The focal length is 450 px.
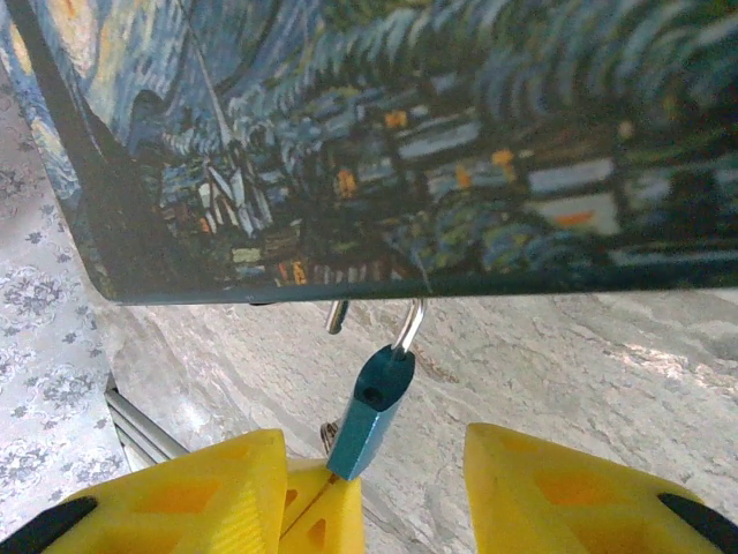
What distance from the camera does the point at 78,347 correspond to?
1.594 ft

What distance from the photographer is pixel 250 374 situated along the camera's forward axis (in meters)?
0.255

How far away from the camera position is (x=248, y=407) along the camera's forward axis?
0.273 metres

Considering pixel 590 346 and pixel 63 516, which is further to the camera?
pixel 590 346

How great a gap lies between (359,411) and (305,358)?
124 millimetres

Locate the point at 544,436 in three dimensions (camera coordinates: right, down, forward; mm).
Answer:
(52, 48, 135)

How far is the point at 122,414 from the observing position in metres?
0.494

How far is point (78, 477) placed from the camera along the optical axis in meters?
0.504

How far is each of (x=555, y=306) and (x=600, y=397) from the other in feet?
0.089

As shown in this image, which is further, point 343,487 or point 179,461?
point 343,487

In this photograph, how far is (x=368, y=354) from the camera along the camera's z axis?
17.9 centimetres

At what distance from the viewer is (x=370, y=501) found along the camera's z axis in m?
0.214

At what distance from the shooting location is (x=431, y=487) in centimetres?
17.9

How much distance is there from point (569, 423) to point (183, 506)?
0.103 metres

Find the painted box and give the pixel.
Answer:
[461, 139]

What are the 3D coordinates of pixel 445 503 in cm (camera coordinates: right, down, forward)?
(2.9, 9.0, 17.7)

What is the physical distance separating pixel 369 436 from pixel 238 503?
32 millimetres

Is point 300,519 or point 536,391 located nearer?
point 300,519
